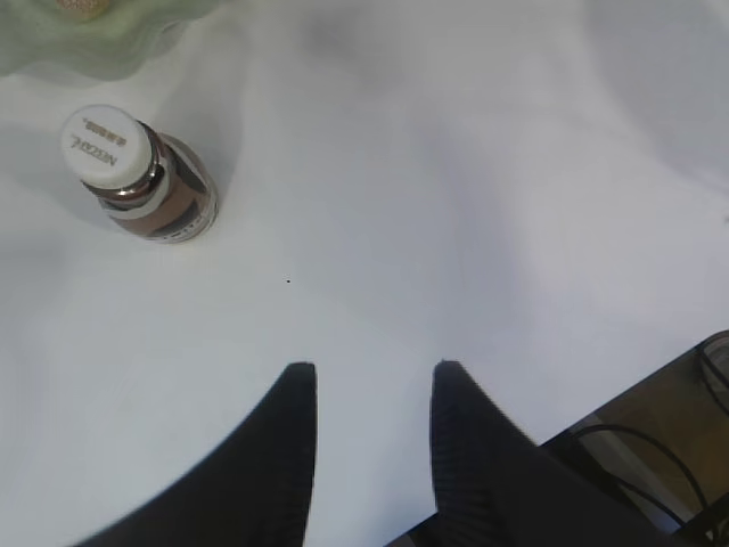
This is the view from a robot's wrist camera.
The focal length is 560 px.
### Please tell me whether pixel (459, 62) or pixel (448, 437) is farther from the camera. Answer in a sentence.
Pixel (459, 62) is further away.

### Give me the depth of pixel (624, 360). Answer in a sentence.
It's about 42.9 centimeters away.

### 20 centimeters — is pixel (244, 205) closer than that to the camera? Return a boolean.
False

### Depth of pixel (507, 46) from the viewer? Tell me briefly.
About 42.7 centimeters from the camera.

